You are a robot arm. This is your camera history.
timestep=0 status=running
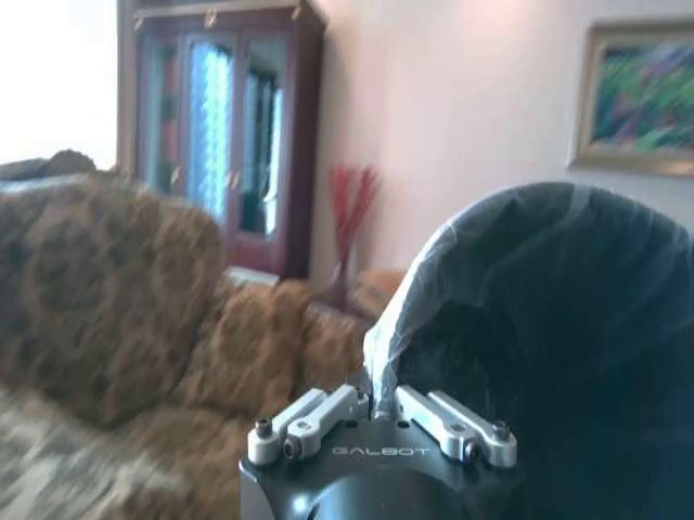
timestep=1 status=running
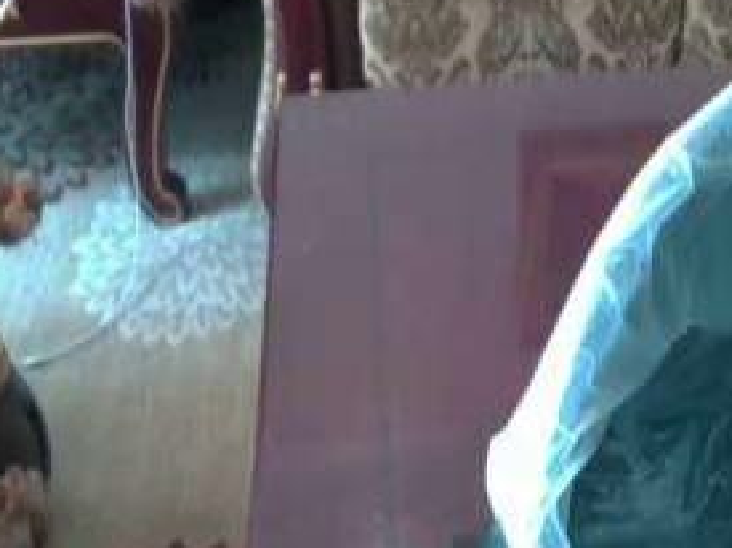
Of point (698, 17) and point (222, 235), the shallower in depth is point (698, 17).
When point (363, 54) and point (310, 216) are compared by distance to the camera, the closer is point (310, 216).
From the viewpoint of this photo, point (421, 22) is 1.3m away.
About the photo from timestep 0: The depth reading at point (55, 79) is 2.5m.
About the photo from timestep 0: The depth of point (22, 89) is 2.4m.
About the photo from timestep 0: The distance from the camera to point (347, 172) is 2.6m.
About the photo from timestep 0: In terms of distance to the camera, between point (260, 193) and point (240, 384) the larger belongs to point (260, 193).
